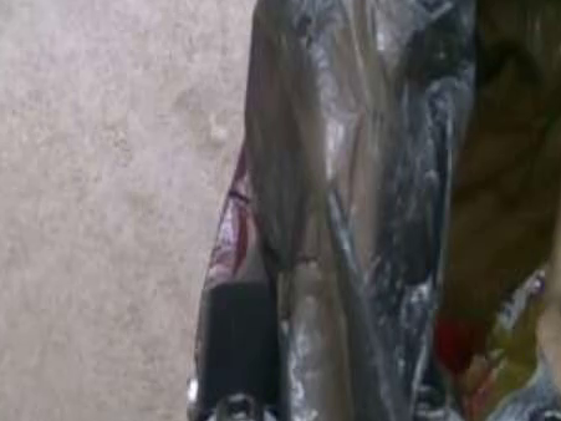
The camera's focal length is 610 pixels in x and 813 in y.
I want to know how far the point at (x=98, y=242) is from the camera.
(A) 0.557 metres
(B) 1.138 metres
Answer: A
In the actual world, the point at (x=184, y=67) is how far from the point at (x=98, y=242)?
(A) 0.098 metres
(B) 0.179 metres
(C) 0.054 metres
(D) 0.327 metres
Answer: B
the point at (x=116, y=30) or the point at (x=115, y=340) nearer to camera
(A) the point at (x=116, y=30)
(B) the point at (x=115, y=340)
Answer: B
